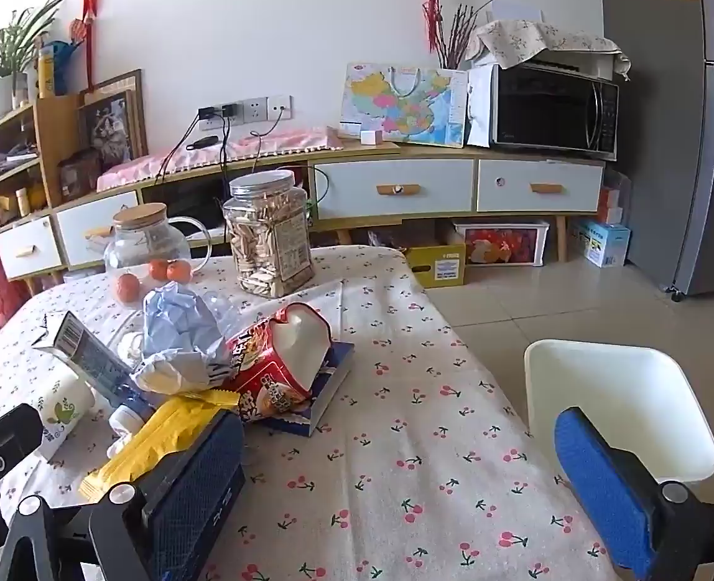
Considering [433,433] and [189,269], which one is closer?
[433,433]

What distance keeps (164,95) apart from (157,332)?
1271mm

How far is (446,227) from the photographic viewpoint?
126.8cm

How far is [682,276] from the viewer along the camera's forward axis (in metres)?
0.92

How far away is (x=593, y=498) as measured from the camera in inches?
2.86

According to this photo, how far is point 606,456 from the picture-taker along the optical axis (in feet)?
0.23

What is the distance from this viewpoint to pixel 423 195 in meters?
1.10

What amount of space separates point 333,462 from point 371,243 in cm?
95.1

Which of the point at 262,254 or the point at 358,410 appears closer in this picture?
the point at 358,410

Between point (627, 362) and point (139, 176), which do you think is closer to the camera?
point (627, 362)

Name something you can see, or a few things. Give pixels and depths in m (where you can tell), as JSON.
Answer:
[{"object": "fridge", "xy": [706, 86]}, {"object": "sideboard", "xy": [451, 187], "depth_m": 1.098}, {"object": "microwave", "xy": [550, 108], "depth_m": 0.949}, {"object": "white bin", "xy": [618, 398], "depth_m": 0.430}, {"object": "red bag", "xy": [283, 361], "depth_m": 0.276}]

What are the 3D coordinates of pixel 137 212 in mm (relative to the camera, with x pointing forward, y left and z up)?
(471, 313, 111)

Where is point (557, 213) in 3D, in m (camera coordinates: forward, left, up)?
(1.149, -0.667, 0.268)

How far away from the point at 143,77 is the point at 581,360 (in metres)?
1.55

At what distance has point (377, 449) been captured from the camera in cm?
26.5

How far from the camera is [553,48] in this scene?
0.82 m

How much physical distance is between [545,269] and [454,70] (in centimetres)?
76.0

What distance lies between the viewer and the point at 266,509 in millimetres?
222
